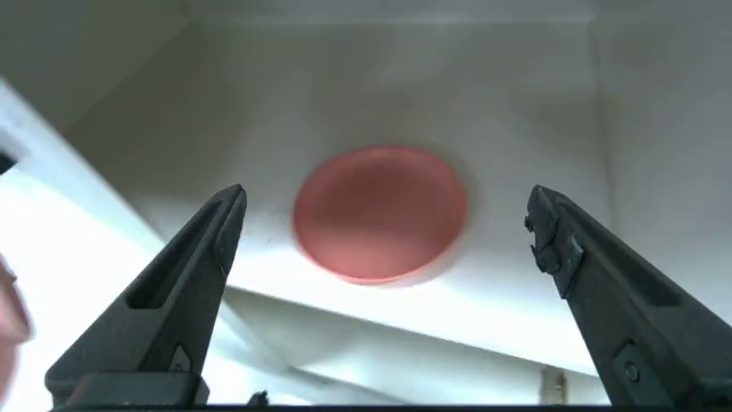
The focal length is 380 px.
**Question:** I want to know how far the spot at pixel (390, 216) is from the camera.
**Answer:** The spot at pixel (390, 216) has a depth from the camera of 14.0 in.

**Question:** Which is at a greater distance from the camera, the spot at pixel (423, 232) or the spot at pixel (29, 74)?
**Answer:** Checking the spot at pixel (423, 232) against the spot at pixel (29, 74), the farther from the camera turns out to be the spot at pixel (29, 74).

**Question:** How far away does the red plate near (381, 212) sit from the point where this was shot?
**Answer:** The red plate near (381, 212) has a depth from the camera of 14.2 in.

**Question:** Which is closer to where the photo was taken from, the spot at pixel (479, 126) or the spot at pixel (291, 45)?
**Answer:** Depth-wise, of the spot at pixel (479, 126) and the spot at pixel (291, 45), the nearer is the spot at pixel (479, 126).

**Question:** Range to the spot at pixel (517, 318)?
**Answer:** The estimated depth of the spot at pixel (517, 318) from the camera is 11.2 in.

